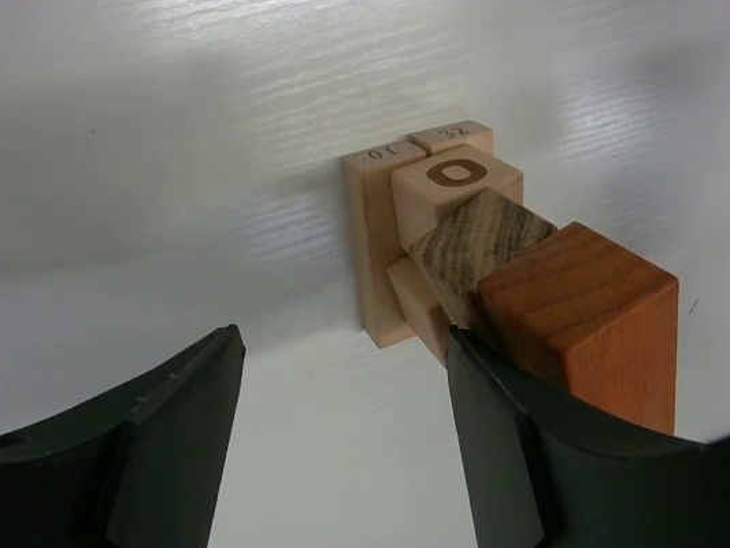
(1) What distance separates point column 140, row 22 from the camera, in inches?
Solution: The z-distance from the camera to point column 140, row 22 is 5 inches.
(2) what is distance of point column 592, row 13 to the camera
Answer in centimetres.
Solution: From the lens, point column 592, row 13 is about 19 centimetres away.
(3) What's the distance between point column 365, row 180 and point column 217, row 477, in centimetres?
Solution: distance from point column 365, row 180 to point column 217, row 477 is roughly 10 centimetres
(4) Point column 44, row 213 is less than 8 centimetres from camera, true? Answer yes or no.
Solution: No
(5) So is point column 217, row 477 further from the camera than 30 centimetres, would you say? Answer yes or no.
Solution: No
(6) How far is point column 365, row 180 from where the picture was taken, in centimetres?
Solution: Point column 365, row 180 sits 17 centimetres from the camera.
